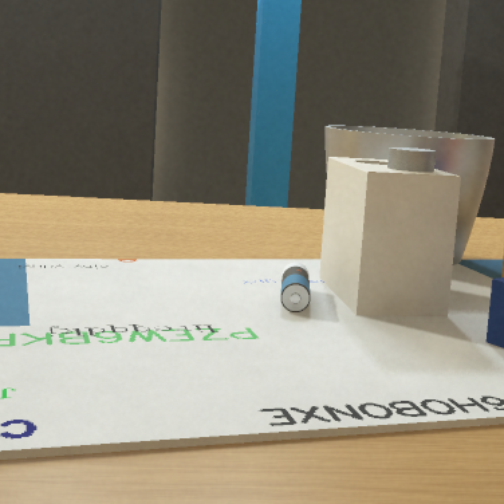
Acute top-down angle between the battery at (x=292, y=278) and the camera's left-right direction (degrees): 87
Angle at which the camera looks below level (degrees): 11
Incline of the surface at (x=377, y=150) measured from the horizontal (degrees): 85
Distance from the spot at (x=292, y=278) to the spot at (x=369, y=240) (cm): 4.2
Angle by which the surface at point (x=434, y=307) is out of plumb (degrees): 0
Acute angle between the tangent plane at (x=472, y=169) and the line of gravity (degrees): 7
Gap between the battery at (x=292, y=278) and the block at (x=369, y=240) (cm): 1.3
